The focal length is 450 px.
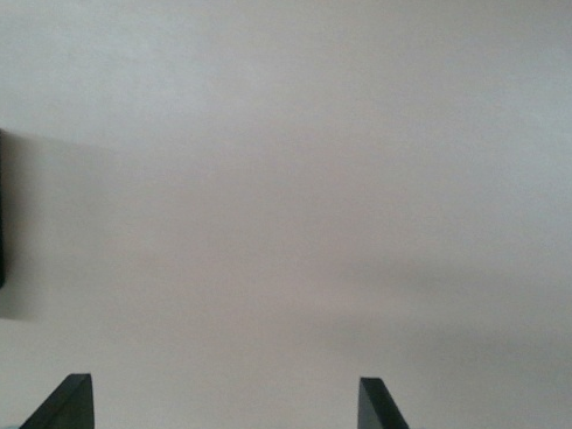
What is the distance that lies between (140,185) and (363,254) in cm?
29.5

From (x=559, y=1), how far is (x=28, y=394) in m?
0.84

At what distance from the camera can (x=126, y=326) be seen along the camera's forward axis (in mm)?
597

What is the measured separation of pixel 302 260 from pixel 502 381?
11.80 inches

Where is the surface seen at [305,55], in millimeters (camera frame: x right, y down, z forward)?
(22, -188, 538)

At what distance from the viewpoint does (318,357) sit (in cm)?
59.1

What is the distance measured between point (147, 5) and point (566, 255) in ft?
1.93

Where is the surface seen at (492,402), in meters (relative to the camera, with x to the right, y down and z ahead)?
(0.265, 0.244, 0.590)

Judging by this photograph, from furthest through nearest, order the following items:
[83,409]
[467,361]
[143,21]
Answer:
[467,361] > [143,21] > [83,409]

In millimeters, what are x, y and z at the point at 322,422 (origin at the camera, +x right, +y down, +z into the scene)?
(49, 281, 604)

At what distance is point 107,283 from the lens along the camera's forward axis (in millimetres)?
590

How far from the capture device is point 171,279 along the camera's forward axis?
58.5 centimetres

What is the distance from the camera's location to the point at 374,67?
1.761 ft

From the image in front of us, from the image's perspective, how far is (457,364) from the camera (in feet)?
1.92

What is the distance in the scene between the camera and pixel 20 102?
56.0 centimetres

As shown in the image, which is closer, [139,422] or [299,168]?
[299,168]

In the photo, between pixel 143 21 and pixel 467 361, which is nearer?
pixel 143 21

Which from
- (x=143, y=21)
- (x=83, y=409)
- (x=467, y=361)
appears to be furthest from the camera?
(x=467, y=361)

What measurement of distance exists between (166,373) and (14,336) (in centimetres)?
22.3

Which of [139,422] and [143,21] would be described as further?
[139,422]

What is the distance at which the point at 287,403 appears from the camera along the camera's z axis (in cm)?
60.3

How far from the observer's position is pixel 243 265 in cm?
57.8

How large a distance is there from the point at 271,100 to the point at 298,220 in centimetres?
15.0
